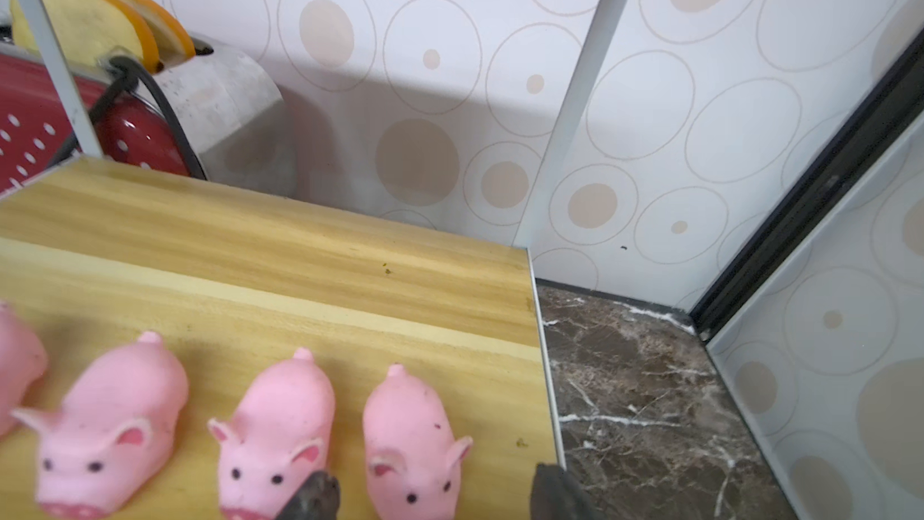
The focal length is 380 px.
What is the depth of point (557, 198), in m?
0.470
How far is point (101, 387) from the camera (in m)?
0.110
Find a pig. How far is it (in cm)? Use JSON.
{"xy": [107, 438], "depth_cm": 10.2}
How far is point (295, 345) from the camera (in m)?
0.164
